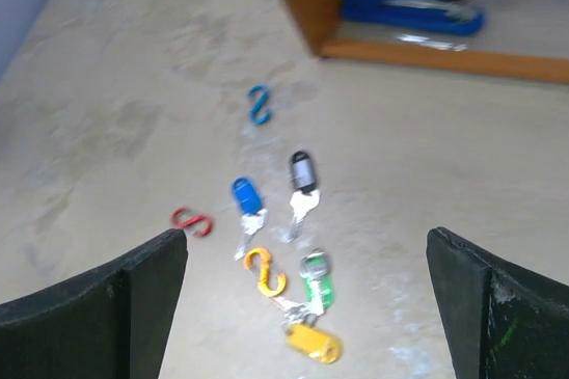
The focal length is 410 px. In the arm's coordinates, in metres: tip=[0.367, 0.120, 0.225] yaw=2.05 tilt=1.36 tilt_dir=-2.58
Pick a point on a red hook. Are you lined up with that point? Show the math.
Red hook: at (191, 221)
Where the gripper would land if lowered vertically: (403, 318)
Offset right in the picture ≈ -0.210 m
Offset up in the picture ≈ 0.110 m
Picture right, in the arm's axes = (cos(yaw), sin(yaw)) = (cos(2.05), sin(2.05)) = (-0.461, 0.887)
Picture up, in the arm's axes = (-sin(yaw), cos(yaw)) = (-0.887, -0.461)
Move = offset right · picture right + offset up · picture up = -0.210 · (-0.461, 0.887) + 0.110 · (-0.887, -0.461) = (-0.001, -0.237) m
Goal = tip + move = (0.367, 0.120) + (-0.001, -0.237) = (0.366, -0.117) m
Distance to move = √((-0.001)² + (-0.237)²) = 0.237 m
Lined up (within 0.02 m)? 0.237 ≥ 0.02, so no
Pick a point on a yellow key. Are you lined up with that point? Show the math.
Yellow key: at (313, 342)
Where the gripper would land if lowered vertically: (403, 318)
Offset right in the picture ≈ -0.075 m
Offset up in the picture ≈ -0.015 m
Picture right, in the arm's axes = (cos(yaw), sin(yaw)) = (cos(2.05), sin(2.05)) = (-0.461, 0.887)
Picture up, in the arm's axes = (-sin(yaw), cos(yaw)) = (-0.887, -0.461)
Move = offset right · picture right + offset up · picture up = -0.075 · (-0.461, 0.887) + (-0.015) · (-0.887, -0.461) = (0.048, -0.060) m
Goal = tip + move = (0.367, 0.120) + (0.048, -0.060) = (0.415, 0.060) m
Distance to move = √(0.048² + (-0.060)²) = 0.077 m
Lined up (within 0.02 m)? 0.077 ≥ 0.02, so no
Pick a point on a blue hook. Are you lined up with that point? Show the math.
Blue hook: at (259, 104)
Where the gripper would land if lowered vertically: (403, 318)
Offset right in the picture ≈ -0.134 m
Offset up in the picture ≈ 0.239 m
Picture right, in the arm's axes = (cos(yaw), sin(yaw)) = (cos(2.05), sin(2.05)) = (-0.461, 0.887)
Picture up, in the arm's axes = (-sin(yaw), cos(yaw)) = (-0.887, -0.461)
Move = offset right · picture right + offset up · picture up = -0.134 · (-0.461, 0.887) + 0.239 · (-0.887, -0.461) = (-0.150, -0.229) m
Goal = tip + move = (0.367, 0.120) + (-0.150, -0.229) = (0.217, -0.109) m
Distance to move = √((-0.150)² + (-0.229)²) = 0.274 m
Lined up (within 0.02 m)? 0.274 ≥ 0.02, so no
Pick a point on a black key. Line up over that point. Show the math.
Black key: at (300, 172)
Where the gripper would land if lowered vertically: (403, 318)
Offset right in the picture ≈ -0.085 m
Offset up in the picture ≈ 0.144 m
Picture right, in the arm's axes = (cos(yaw), sin(yaw)) = (cos(2.05), sin(2.05)) = (-0.461, 0.887)
Picture up, in the arm's axes = (-sin(yaw), cos(yaw)) = (-0.887, -0.461)
Move = offset right · picture right + offset up · picture up = -0.085 · (-0.461, 0.887) + 0.144 · (-0.887, -0.461) = (-0.089, -0.142) m
Goal = tip + move = (0.367, 0.120) + (-0.089, -0.142) = (0.278, -0.022) m
Distance to move = √((-0.089)² + (-0.142)²) = 0.168 m
Lined up before the move (within 0.02 m)? 0.168 ≥ 0.02, so no
